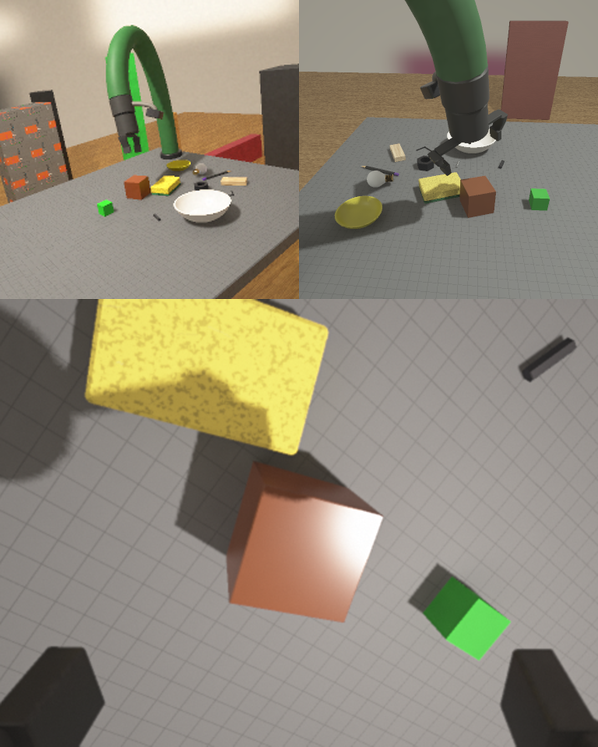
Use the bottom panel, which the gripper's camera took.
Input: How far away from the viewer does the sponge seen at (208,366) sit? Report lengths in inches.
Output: I'd say 7.1 inches.
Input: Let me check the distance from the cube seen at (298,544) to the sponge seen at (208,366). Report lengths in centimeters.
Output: Looks like 8.3 centimeters.
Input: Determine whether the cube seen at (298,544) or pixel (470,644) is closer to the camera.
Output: The nearer one is the cube seen at (298,544).
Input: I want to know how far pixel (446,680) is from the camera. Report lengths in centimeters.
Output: Its depth is about 29.3 centimeters.
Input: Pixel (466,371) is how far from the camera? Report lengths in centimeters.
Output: Roughly 22.8 centimeters.
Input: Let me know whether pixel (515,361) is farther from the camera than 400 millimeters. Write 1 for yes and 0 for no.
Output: 0
